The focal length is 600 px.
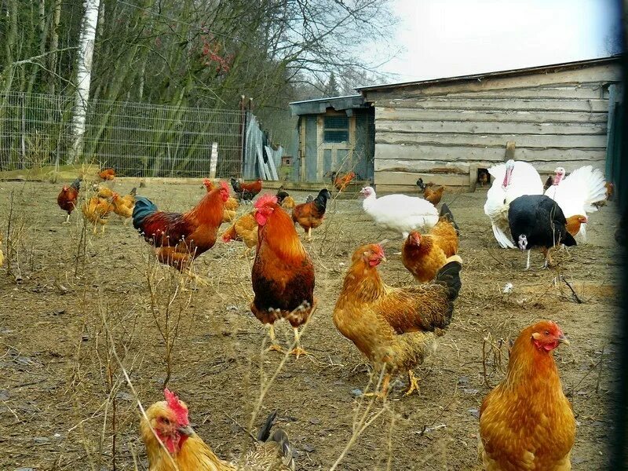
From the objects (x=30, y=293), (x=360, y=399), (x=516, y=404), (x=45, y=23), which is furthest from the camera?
(x=45, y=23)

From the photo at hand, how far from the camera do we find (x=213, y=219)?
270 inches

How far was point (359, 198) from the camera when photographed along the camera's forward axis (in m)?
17.3

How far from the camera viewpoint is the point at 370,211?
10008 mm

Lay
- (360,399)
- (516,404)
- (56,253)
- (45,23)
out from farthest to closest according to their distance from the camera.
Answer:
1. (45,23)
2. (56,253)
3. (360,399)
4. (516,404)

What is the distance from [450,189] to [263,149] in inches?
342

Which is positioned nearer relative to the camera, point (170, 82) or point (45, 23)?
point (45, 23)

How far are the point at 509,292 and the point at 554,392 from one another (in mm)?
3953

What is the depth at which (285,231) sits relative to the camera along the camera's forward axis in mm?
5094

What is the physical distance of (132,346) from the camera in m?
4.76

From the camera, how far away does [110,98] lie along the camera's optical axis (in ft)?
62.1

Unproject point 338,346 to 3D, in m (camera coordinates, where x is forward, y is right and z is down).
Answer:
(5.33, 0.22, 0.99)

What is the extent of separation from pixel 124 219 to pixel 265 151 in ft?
40.3

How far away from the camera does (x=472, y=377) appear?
4.56 meters

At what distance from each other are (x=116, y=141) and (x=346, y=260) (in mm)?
12605

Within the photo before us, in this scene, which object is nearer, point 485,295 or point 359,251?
point 359,251

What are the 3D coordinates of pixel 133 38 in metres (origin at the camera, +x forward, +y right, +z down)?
(18.06, -5.44, -5.91)

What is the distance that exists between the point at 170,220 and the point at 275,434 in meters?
4.67

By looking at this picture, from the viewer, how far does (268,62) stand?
84.0 feet

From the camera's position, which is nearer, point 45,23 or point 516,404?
point 516,404

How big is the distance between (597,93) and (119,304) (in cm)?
1510

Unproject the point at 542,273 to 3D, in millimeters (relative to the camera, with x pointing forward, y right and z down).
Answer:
(7977, 3027, 505)

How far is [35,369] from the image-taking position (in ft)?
14.0
